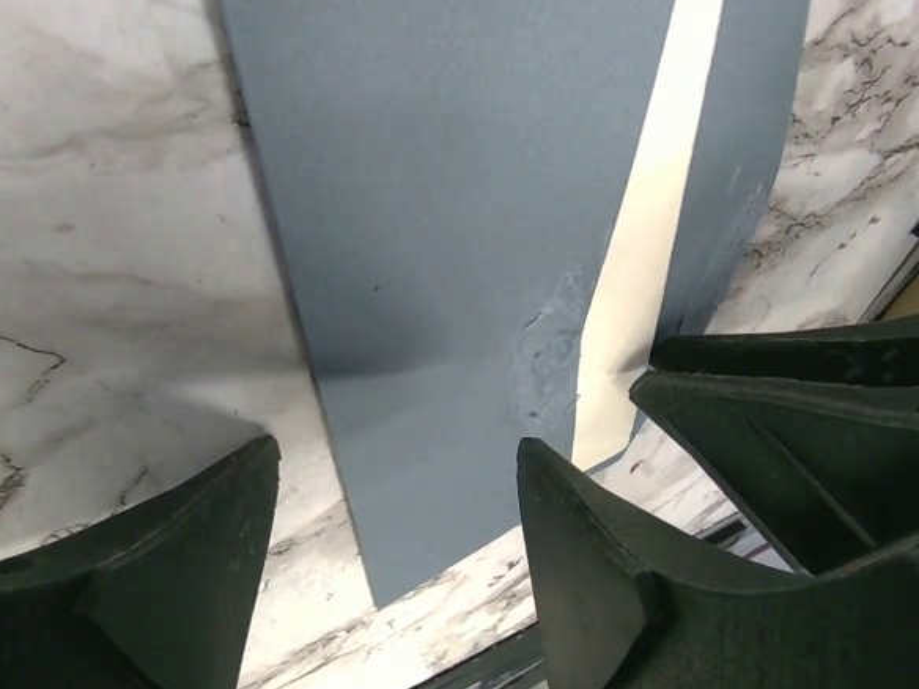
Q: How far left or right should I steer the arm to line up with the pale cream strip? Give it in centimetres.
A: Right: 7.4 centimeters.
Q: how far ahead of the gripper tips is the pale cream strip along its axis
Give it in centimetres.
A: About 6.5 centimeters.
